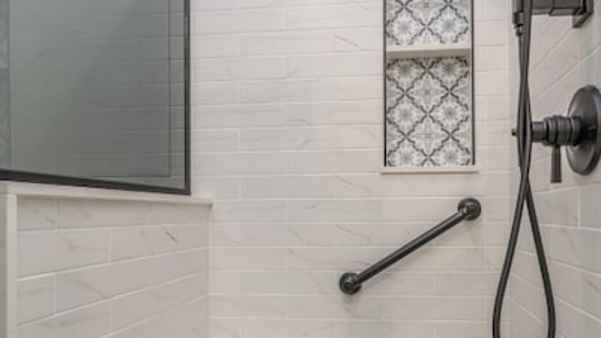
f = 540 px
Give the depth of the recessed shower niche @ (x=428, y=66) relative to the camera. Use feet. No need to be exact.
6 ft
Estimate depth: the black grab bar @ (x=394, y=257). Use feet. No need to be exact.
6 ft
